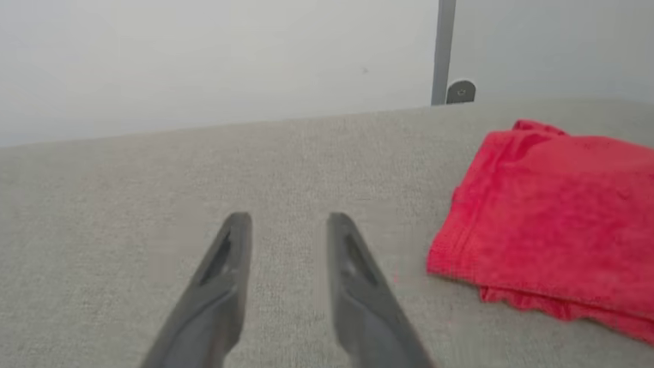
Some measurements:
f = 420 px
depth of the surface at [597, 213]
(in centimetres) The surface at [597, 213] sits about 25.8 centimetres away.
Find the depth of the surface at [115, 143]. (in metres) 0.447 metres, roughly.
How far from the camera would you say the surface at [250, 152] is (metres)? It's 0.403 metres away.
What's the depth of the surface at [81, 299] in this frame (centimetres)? Depth: 27.9 centimetres.
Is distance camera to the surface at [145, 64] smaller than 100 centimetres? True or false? true
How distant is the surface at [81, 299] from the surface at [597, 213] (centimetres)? About 33.1 centimetres apart.
